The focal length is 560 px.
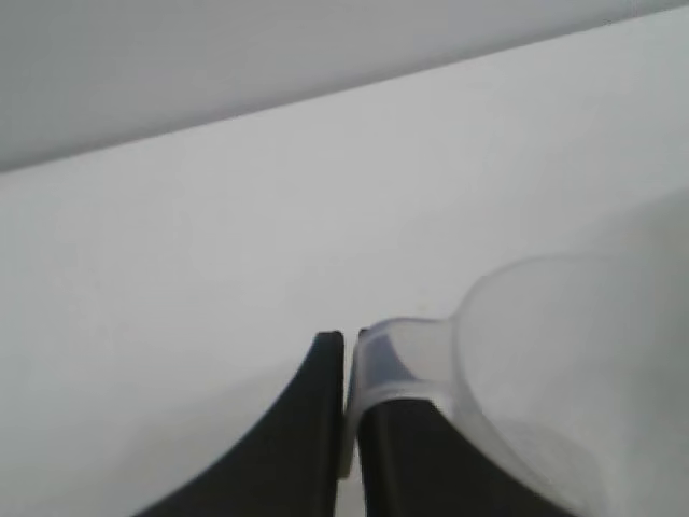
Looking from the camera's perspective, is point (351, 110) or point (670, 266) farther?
point (351, 110)

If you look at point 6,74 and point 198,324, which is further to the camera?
point 6,74

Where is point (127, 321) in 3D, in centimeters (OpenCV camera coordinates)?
(-8.5, 2.9, 21.3)

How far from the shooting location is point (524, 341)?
0.693ft

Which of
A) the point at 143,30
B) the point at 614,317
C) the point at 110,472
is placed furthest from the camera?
the point at 143,30

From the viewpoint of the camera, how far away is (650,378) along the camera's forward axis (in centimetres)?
19.6

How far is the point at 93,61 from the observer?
0.291 m

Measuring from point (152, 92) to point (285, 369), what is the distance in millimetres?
196

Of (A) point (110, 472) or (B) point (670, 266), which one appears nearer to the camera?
(A) point (110, 472)

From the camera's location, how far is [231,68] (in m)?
0.325

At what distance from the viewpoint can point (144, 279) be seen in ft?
0.756

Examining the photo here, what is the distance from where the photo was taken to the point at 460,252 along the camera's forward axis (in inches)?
9.51

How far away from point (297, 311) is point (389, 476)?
0.148m

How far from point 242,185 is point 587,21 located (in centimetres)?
30.9

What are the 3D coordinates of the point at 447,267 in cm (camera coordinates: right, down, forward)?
(4.0, 1.0, 23.4)

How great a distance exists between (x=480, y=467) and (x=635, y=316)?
0.171m

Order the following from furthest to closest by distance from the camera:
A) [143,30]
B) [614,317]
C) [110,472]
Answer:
[143,30]
[614,317]
[110,472]

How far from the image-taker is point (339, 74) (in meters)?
0.358

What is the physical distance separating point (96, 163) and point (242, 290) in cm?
13.6

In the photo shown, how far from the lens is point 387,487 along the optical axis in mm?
67

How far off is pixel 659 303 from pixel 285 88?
0.239m

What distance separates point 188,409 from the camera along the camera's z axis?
0.182m

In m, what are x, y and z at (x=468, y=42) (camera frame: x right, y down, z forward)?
(0.082, -0.141, 0.390)
